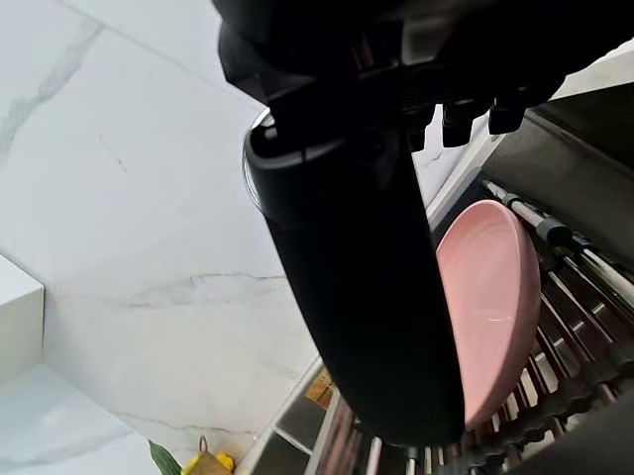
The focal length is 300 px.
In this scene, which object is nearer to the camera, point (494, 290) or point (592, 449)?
point (592, 449)

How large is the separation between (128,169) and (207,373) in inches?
17.71

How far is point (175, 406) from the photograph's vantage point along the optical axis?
69.4 centimetres

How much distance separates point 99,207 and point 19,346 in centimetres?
42.0

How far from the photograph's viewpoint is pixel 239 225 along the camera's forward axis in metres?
0.563

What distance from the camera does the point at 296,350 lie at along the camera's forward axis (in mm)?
627

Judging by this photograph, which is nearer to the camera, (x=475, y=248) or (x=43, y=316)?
(x=475, y=248)

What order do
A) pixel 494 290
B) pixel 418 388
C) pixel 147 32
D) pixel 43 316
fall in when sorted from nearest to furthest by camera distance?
pixel 418 388 → pixel 494 290 → pixel 147 32 → pixel 43 316

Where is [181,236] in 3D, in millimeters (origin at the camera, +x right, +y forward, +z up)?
(-273, 576, 10)

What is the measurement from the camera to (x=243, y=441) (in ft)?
2.316

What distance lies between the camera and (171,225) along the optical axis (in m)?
0.572

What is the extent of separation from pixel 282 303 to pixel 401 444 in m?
0.539

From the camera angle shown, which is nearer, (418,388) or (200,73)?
(418,388)

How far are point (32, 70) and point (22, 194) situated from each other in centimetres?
23.4

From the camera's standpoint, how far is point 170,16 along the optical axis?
19.12 inches

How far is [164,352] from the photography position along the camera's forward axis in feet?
2.149

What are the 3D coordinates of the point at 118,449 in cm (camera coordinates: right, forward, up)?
(-51.2, 73.7, -52.1)

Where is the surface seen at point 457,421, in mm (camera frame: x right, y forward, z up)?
(31, 70, -42)

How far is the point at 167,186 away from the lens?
0.553 metres

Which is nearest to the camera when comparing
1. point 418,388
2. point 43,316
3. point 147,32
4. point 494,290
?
point 418,388

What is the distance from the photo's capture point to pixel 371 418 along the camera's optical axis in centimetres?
7.1

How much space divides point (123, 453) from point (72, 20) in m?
0.942

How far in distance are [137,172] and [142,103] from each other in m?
0.121
